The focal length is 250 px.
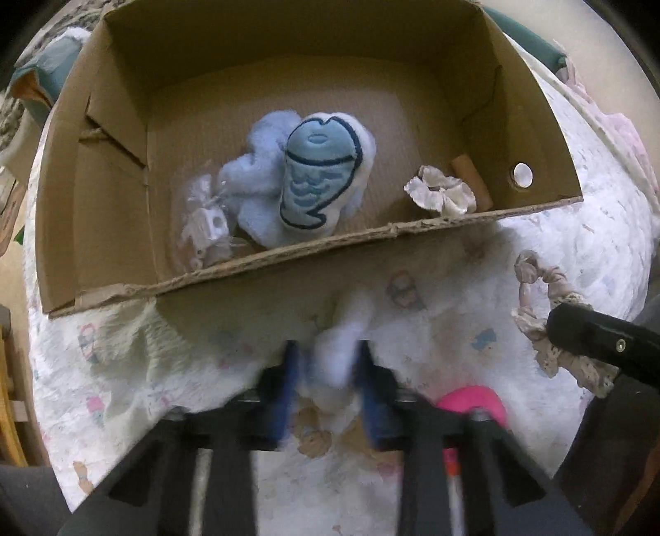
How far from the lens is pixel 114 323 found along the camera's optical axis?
114mm

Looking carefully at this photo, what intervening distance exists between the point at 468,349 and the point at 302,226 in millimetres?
125

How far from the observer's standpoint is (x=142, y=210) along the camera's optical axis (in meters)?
0.13

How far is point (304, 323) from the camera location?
0.452 feet

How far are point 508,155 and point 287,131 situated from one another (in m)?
0.17

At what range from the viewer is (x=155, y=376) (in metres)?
0.12

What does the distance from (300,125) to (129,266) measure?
117mm

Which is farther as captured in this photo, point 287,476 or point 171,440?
point 287,476

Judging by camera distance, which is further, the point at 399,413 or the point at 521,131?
the point at 521,131

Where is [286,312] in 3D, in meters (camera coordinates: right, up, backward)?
(-0.022, -0.018, -0.138)

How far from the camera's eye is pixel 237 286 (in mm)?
137

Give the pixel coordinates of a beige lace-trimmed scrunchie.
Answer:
(536, 305)

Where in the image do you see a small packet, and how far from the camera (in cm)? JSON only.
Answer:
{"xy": [206, 223], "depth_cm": 12.4}

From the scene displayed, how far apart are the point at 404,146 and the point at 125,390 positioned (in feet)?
0.85

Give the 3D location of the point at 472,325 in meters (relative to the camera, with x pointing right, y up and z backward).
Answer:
(0.093, -0.029, -0.143)

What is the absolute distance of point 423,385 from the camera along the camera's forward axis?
0.13 metres

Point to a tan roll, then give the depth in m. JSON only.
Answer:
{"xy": [472, 177], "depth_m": 0.175}

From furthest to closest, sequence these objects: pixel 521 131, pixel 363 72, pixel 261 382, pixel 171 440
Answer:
pixel 363 72 > pixel 521 131 > pixel 261 382 > pixel 171 440

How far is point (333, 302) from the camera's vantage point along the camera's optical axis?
0.14 metres

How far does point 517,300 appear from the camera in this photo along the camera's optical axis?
14.7 cm

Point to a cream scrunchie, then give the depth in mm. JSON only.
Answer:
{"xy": [441, 194], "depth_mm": 141}

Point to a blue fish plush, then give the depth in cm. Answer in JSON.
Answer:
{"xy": [318, 169], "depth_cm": 10.8}

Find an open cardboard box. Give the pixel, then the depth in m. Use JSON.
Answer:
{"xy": [289, 254], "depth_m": 0.065}
